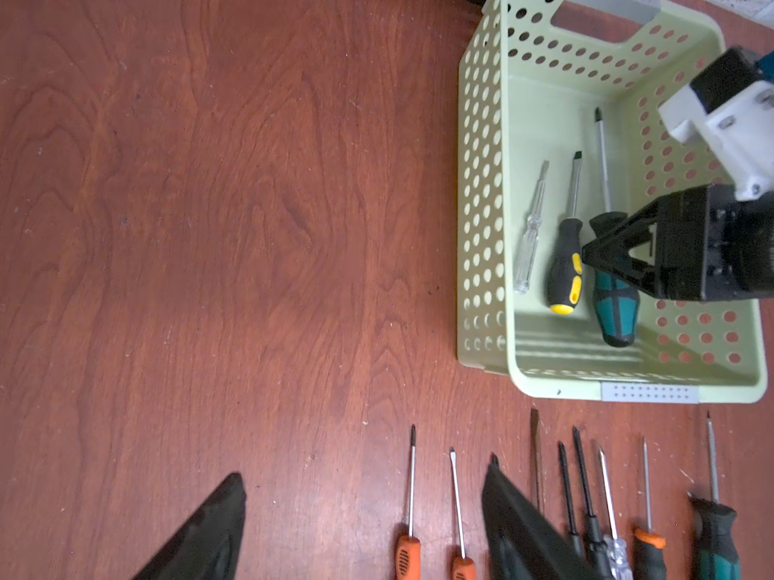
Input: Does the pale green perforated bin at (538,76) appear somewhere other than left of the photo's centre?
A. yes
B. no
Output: A.
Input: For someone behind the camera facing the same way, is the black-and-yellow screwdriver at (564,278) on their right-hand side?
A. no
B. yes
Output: B.
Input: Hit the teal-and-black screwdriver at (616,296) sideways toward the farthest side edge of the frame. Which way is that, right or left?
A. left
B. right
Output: A.
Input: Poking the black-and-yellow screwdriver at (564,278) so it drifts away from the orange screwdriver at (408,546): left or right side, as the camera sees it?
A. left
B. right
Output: A.
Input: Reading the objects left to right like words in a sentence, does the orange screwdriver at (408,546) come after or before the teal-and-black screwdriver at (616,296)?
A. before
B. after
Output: A.
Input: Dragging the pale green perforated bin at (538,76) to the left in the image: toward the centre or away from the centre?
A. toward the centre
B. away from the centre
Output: A.
